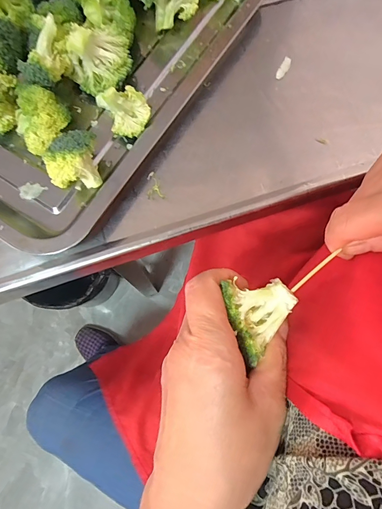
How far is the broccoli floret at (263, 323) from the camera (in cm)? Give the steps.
Edges: (253, 289), (252, 369)
Physical span ~ 4.6 cm
Span in pixels = sqrt((253 - 252)**2 + (369 - 289)**2) = 80 px
Focal length ~ 330 px
Depth = focal length * physical span / span in pixels = 330 * 4.6 / 80 = 19.0 cm
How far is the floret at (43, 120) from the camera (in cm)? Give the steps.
Edges: (39, 86), (39, 156)
Physical span ~ 5.2 cm
Span in pixels = 156 - 86 = 70 px
Depth = focal length * physical span / span in pixels = 330 * 5.2 / 70 = 24.5 cm
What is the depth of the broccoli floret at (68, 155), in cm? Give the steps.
Edges: (61, 133), (98, 188)
Physical span ~ 4.7 cm
Span in pixels = sqrt((98 - 61)**2 + (188 - 133)**2) = 66 px
Depth = focal length * physical span / span in pixels = 330 * 4.7 / 66 = 23.5 cm
